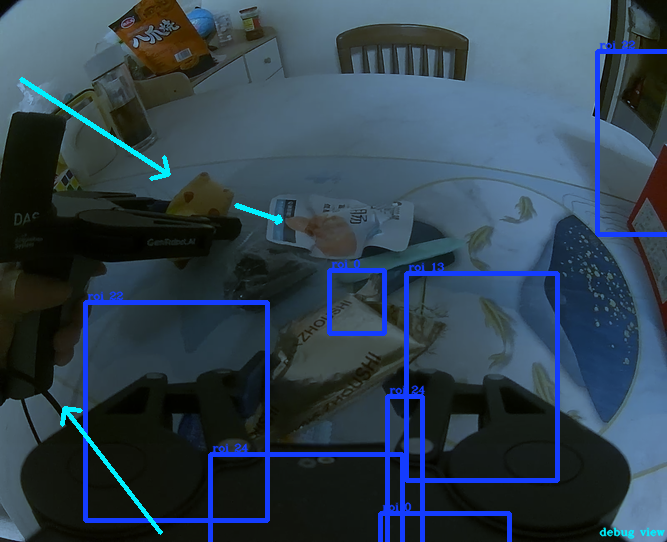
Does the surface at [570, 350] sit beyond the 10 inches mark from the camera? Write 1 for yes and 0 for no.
0
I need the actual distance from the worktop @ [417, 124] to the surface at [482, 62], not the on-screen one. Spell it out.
thirty-five inches
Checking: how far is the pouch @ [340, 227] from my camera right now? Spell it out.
nine inches
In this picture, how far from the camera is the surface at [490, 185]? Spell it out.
ten inches
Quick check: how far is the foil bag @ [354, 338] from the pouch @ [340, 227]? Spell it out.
five inches
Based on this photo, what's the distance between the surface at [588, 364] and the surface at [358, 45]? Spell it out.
forty-two inches
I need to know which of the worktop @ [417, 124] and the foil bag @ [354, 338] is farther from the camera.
the worktop
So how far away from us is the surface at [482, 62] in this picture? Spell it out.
thirty-two inches
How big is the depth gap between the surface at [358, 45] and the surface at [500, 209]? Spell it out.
twenty-two inches
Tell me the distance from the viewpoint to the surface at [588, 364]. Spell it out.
six inches
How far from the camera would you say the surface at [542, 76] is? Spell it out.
thirty inches
